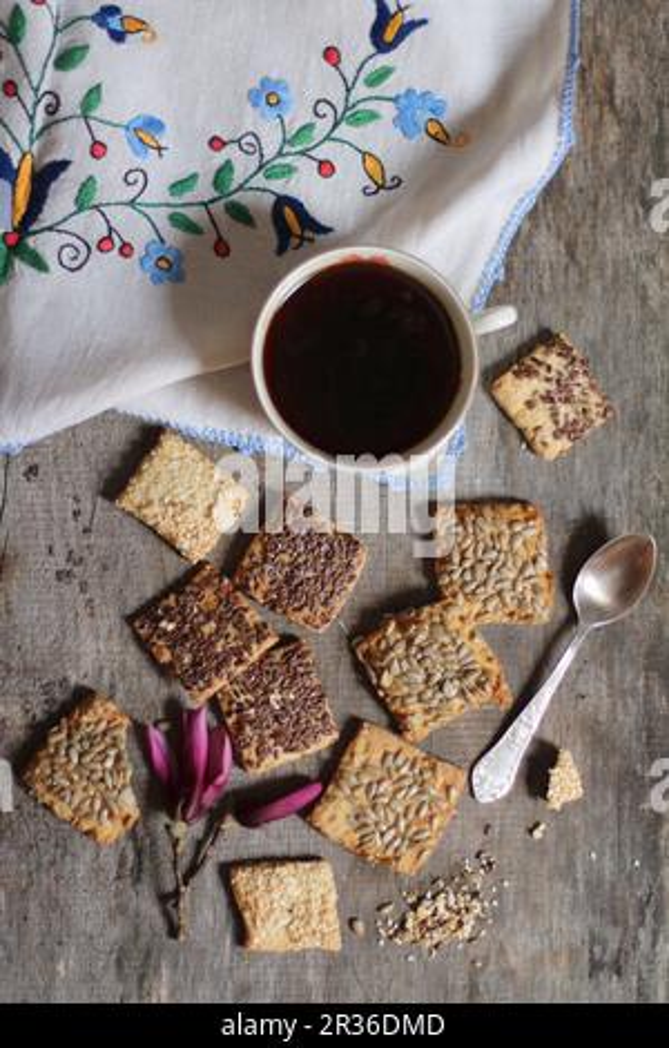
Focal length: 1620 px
viewer distance to the seeded cracker @ (x=389, y=801):
697 mm.
real distance the spot at (x=266, y=500) to the seeded cracker @ (x=389, y=801):
141 mm.
sensor-to-white ceramic cup @ (x=449, y=304) distance:
649 mm.
distance between the decorative spoon handle @ (x=520, y=734) and the white ceramic cup @ (x=449, y=304):
190 mm.
the decorative spoon handle @ (x=520, y=734) depth value:
700 mm.
